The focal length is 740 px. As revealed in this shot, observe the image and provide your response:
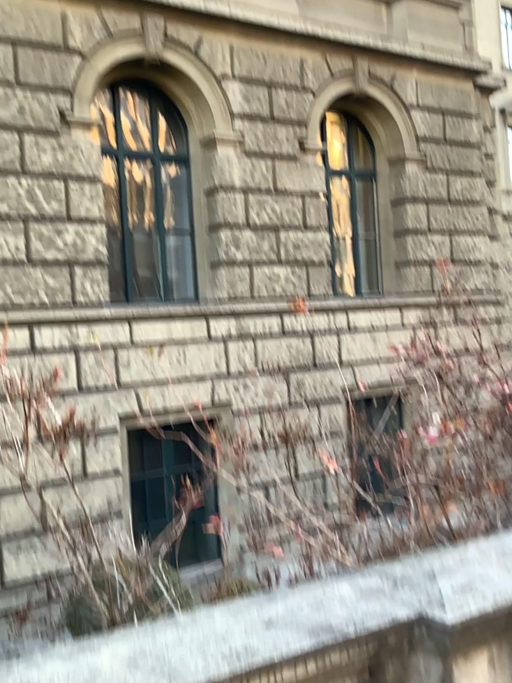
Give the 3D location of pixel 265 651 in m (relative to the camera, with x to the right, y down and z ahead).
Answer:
(0.02, 0.65, 1.56)

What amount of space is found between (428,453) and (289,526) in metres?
0.82

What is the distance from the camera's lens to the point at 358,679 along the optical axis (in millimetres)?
1755

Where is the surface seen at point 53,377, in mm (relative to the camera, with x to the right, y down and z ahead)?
(-533, 95, 1919)

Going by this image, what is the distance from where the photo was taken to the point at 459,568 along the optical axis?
2.04 meters

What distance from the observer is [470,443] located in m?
2.94

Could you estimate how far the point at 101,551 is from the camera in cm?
229

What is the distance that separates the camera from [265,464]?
2.36 metres

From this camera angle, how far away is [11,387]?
1.82 m

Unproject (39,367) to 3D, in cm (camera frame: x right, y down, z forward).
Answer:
(-73, 9, 246)

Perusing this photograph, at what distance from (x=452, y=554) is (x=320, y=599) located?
58cm

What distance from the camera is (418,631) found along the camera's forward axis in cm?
181

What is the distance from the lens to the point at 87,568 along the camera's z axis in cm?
228

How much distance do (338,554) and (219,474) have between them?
42cm

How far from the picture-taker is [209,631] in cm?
160
